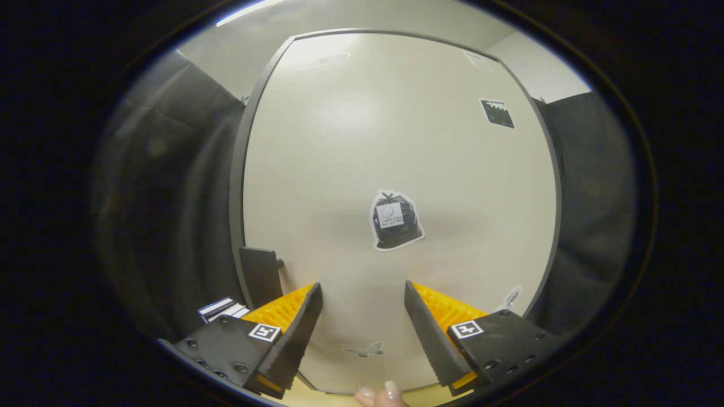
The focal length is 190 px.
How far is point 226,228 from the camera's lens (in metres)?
0.612

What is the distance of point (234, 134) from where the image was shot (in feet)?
2.119

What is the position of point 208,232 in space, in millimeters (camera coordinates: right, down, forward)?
(-617, 94, 521)

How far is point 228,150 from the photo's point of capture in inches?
24.62

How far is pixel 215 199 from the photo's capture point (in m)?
0.568

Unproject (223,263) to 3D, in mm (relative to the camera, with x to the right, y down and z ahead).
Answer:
(-588, 246, 561)

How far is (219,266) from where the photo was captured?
0.536 m

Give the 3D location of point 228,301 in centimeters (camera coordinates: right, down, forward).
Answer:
(-44.1, 32.7, 39.1)

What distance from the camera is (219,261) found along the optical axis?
54.3cm

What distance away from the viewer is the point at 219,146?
22.14 inches

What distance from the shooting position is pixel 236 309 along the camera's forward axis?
37.1 cm

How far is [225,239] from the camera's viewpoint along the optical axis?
0.599 meters
